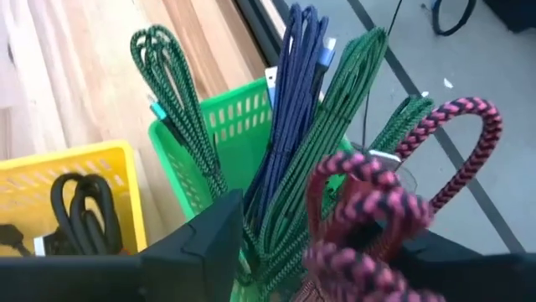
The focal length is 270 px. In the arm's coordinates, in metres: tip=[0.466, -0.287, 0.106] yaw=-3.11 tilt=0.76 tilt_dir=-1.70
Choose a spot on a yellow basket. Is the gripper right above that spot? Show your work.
Yellow basket: pixel (105, 158)
Where the gripper would land: (266, 221)
Error right in the picture ≈ -0.099 m
Error up in the picture ≈ 0.033 m
Picture right, in the arm's axes = (cos(yaw), sin(yaw)) = (cos(-3.11), sin(-3.11)) = (-1.000, -0.032)
Picture up, in the arm's axes = (-sin(yaw), cos(yaw)) = (0.032, -1.000)
Move = error right * picture right + error up * picture up = -0.099 * (-1.000, -0.032) + 0.033 * (0.032, -1.000) = (0.100, -0.030) m
Target = tip + move = (0.466, -0.287) + (0.100, -0.030) = (0.566, -0.317) m
Length of the move = sqrt(0.100^2 + (-0.030)^2) = 0.104 m
Lined up (within 0.02 m)? 0.104 >= 0.02, so no
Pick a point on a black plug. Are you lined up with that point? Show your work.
Black plug: pixel (13, 235)
Where the gripper would land: (266, 221)
Error right in the picture ≈ -0.156 m
Error up in the picture ≈ -0.010 m
Picture right, in the arm's axes = (cos(yaw), sin(yaw)) = (cos(-3.11), sin(-3.11)) = (-1.000, -0.032)
Picture up, in the arm's axes = (-sin(yaw), cos(yaw)) = (0.032, -1.000)
Move = error right * picture right + error up * picture up = -0.156 * (-1.000, -0.032) + (-0.010) * (0.032, -1.000) = (0.156, 0.015) m
Target = tip + move = (0.466, -0.287) + (0.156, 0.015) = (0.622, -0.272) m
Length of the move = sqrt(0.156^2 + 0.015^2) = 0.157 m
Lined up (within 0.02 m)? 0.157 >= 0.02, so no
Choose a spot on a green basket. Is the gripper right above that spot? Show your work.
Green basket: pixel (237, 111)
Where the gripper would land: (266, 221)
Error right in the picture ≈ -0.021 m
Error up in the picture ≈ 0.078 m
Picture right, in the arm's axes = (cos(yaw), sin(yaw)) = (cos(-3.11), sin(-3.11)) = (-1.000, -0.032)
Picture up, in the arm's axes = (-sin(yaw), cos(yaw)) = (0.032, -1.000)
Move = error right * picture right + error up * picture up = -0.021 * (-1.000, -0.032) + 0.078 * (0.032, -1.000) = (0.023, -0.077) m
Target = tip + move = (0.466, -0.287) + (0.023, -0.077) = (0.489, -0.364) m
Length of the move = sqrt(0.023^2 + (-0.077)^2) = 0.080 m
Lined up (within 0.02 m)? 0.080 >= 0.02, so no
